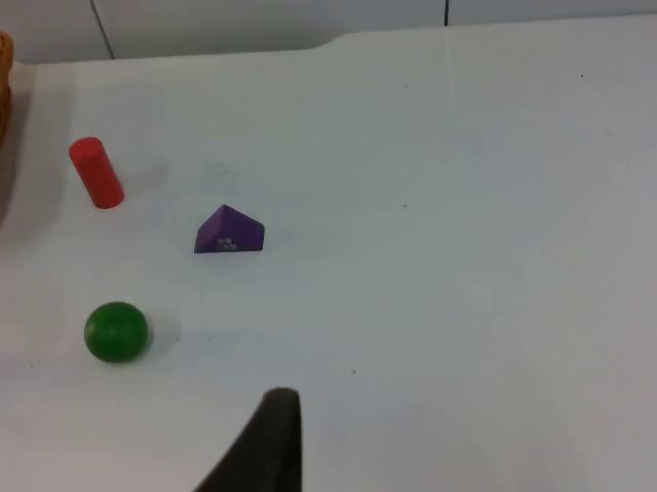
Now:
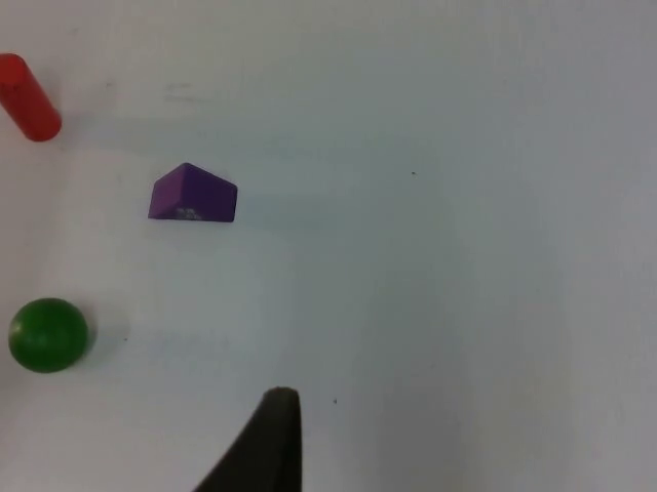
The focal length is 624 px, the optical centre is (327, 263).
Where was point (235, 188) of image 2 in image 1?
[262, 225]
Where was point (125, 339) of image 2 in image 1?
[176, 340]
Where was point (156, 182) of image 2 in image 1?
[200, 227]
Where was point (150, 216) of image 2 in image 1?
[195, 251]
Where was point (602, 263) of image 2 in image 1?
[565, 257]
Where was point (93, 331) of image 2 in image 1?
[151, 333]
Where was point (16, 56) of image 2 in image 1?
[94, 138]
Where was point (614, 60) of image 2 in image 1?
[556, 120]
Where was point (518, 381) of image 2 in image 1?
[506, 346]
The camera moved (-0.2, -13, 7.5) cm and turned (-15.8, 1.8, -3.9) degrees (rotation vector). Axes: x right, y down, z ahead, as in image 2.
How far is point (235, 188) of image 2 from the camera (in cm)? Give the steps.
Same point in image 1: (262, 225)
Lens distortion: small
Corrected for the turn = (262, 225) rotated by (15.8, -1.8, 3.9) degrees = (247, 39)
Shift in y = 39 − 188 = -149 px
Pixels from centre = 39 − 263 = -224 px
Depth = (focal length × move down − pixels from centre × move ahead) ÷ shift = (624 × (-13) − (-224) × 7.5) ÷ (-149) = (-8112 − (-1680)) ÷ (-149) = -6432 ÷ (-149) = 43.2 cm
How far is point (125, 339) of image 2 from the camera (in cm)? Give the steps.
Same point in image 1: (176, 340)
Lens distortion: small
Corrected for the turn = (176, 340) rotated by (15.8, -1.8, 3.9) degrees = (155, 155)
Shift in y = 155 − 339 = -184 px
Pixels from centre = 155 − 263 = -108 px
Depth = (focal length × move down − pixels from centre × move ahead) ÷ shift = (624 × (-13) − (-108) × 7.5) ÷ (-184) = (-8112 − (-810)) ÷ (-184) = -7302 ÷ (-184) = 39.7 cm
